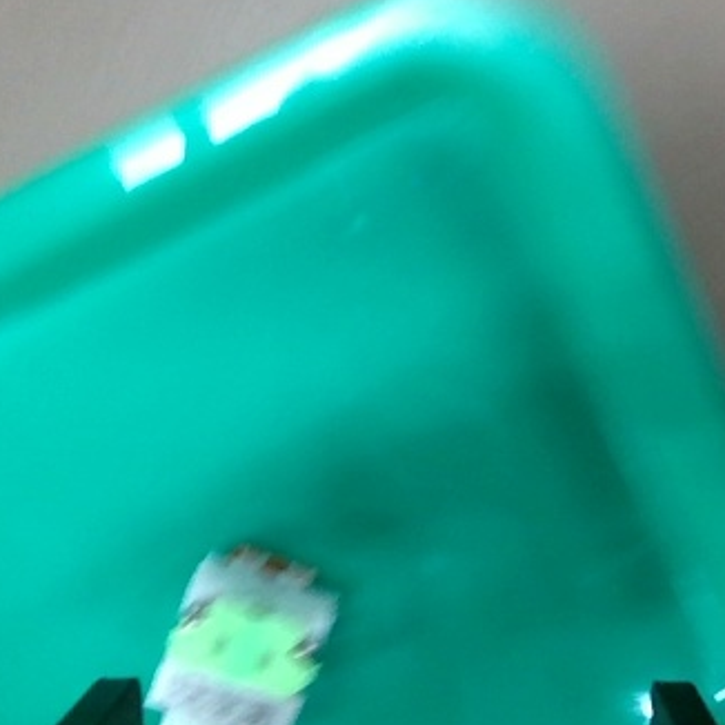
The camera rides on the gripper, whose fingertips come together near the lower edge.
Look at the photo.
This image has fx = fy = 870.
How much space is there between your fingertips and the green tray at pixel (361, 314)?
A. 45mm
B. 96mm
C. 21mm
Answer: B
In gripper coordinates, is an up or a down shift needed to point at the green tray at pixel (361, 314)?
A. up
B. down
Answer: A
